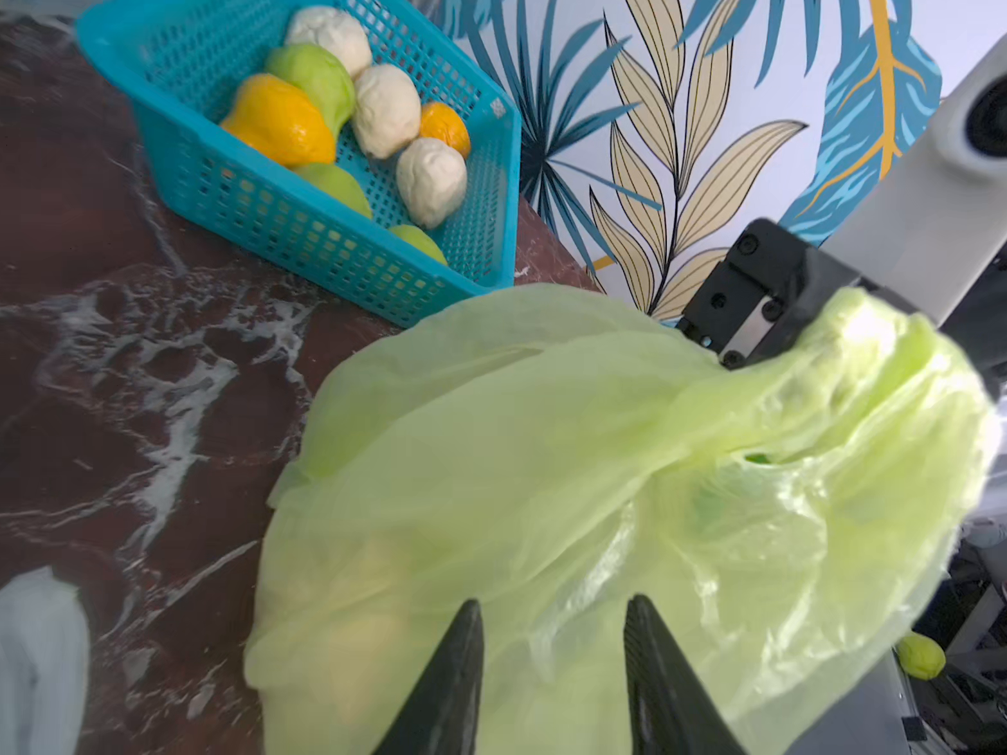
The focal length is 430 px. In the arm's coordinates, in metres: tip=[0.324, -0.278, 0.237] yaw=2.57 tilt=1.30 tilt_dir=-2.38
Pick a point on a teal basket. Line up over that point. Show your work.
Teal basket: pixel (176, 40)
Where the gripper would land: (273, 712)
Offset right in the image ≈ -0.204 m
Offset up in the image ≈ 0.299 m
Image right, in the arm's axes = (cos(yaw), sin(yaw)) = (cos(2.57), sin(2.57)) = (-0.841, 0.541)
Image up, in the arm's axes = (-sin(yaw), cos(yaw)) = (-0.541, -0.841)
Move = offset right × image right + offset up × image up = -0.204 × (-0.841, 0.541) + 0.299 × (-0.541, -0.841) = (0.010, -0.362) m
New position = tip + move = (0.324, -0.278) + (0.010, -0.362) = (0.334, -0.640) m
Distance to move = √(0.010² + (-0.362)²) = 0.362 m
Already lined up (within 0.02 m)? 0.362 ≥ 0.02, so no
